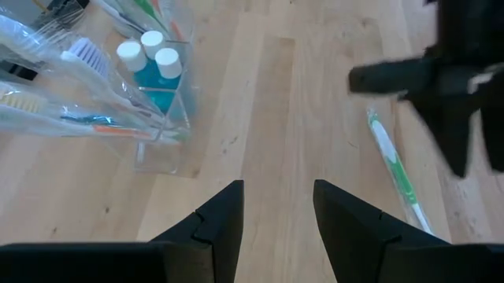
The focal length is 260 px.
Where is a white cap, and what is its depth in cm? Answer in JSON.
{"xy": [167, 55], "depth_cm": 24.2}
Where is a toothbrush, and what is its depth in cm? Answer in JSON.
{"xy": [389, 152], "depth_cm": 31.3}
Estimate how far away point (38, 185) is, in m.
0.275
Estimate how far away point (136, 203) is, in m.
0.272
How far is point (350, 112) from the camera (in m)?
0.339
